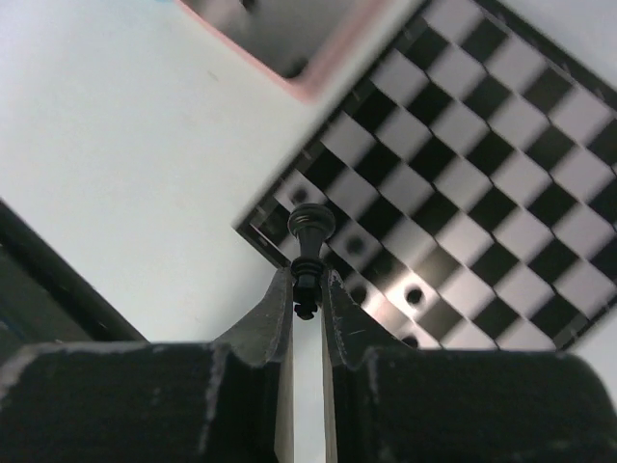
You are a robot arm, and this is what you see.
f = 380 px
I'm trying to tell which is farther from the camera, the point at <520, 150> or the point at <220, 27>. the point at <220, 27>
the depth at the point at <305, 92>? 32.3 centimetres
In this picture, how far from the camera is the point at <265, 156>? 34.9 centimetres
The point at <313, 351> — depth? 35.4 centimetres
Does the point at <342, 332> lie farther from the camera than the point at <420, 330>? no
